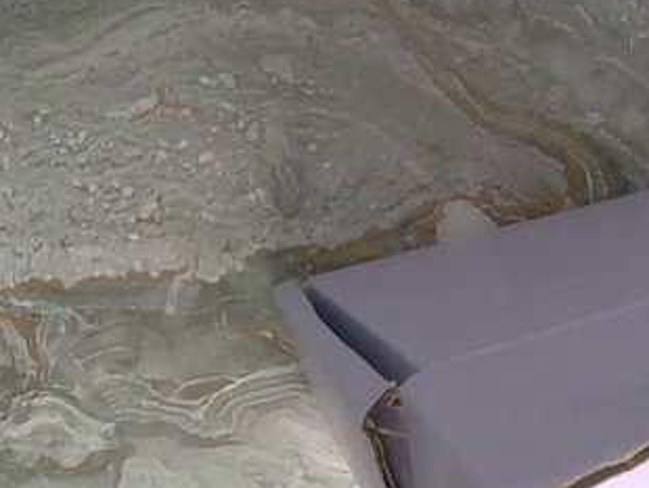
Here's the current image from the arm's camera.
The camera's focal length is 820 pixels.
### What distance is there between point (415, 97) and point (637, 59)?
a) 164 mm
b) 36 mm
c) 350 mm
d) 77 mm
d) 77 mm

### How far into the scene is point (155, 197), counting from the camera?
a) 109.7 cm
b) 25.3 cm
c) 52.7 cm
b) 25.3 cm

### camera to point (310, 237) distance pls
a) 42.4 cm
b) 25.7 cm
b) 25.7 cm

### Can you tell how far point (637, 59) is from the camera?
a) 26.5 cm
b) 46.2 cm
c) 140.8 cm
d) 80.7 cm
a) 26.5 cm

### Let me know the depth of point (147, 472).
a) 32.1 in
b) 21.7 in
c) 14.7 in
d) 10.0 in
d) 10.0 in

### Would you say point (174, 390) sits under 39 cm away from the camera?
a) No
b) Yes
b) Yes

